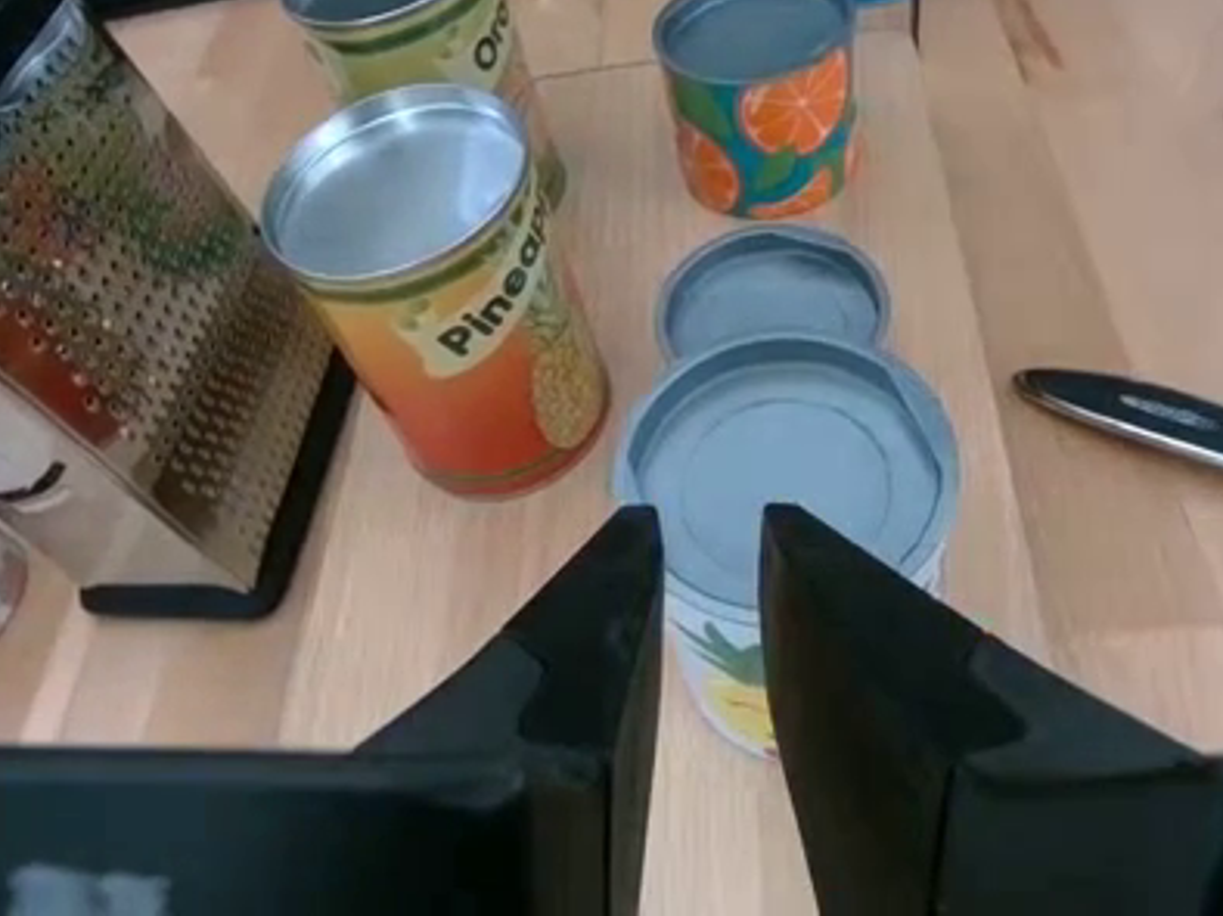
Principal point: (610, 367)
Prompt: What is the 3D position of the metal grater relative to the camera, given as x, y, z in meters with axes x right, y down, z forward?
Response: [-0.143, -0.026, 0.293]

